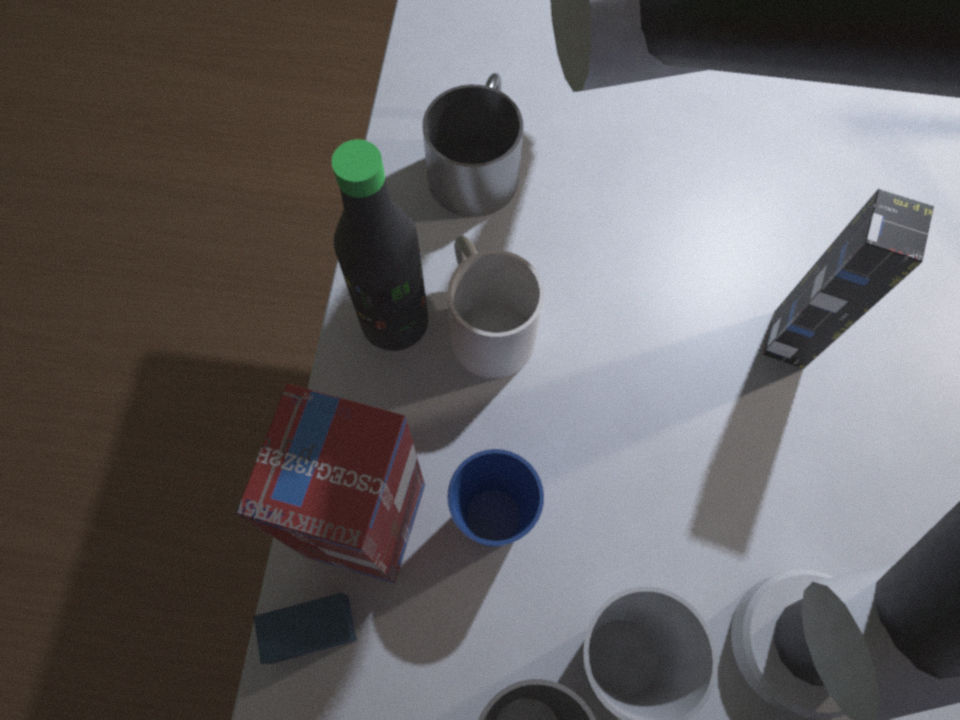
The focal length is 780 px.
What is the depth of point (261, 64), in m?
1.910
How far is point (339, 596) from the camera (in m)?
0.568
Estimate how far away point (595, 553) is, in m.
0.609
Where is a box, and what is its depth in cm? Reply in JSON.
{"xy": [336, 483], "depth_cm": 43.5}
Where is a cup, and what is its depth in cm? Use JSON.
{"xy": [495, 497], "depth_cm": 62.1}
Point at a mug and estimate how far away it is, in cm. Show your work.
Position in the image: (493, 307)
Endpoints: (483, 376), (501, 250)
Size in pixels = √((501 - 483)² + (376 - 250)²) = 127 px
Actual size ≈ 10.7 cm
Depth = focal length · actual size / size in pixels = 780 · 10.7 / 127 = 65.7 cm
